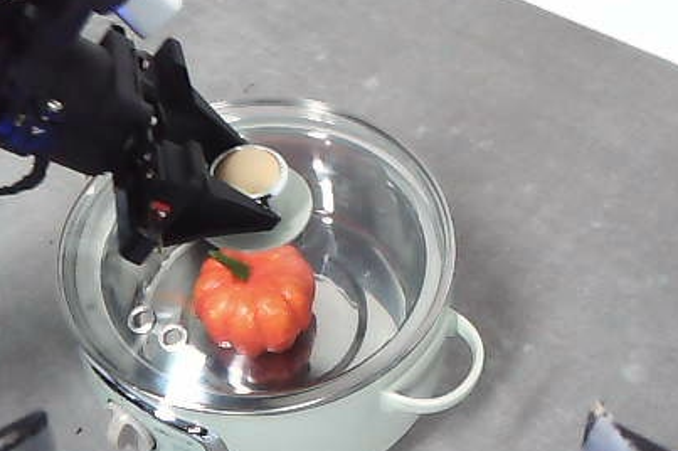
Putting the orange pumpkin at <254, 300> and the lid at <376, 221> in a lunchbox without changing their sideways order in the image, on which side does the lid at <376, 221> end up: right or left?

right

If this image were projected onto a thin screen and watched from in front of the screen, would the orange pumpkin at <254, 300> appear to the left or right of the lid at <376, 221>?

left

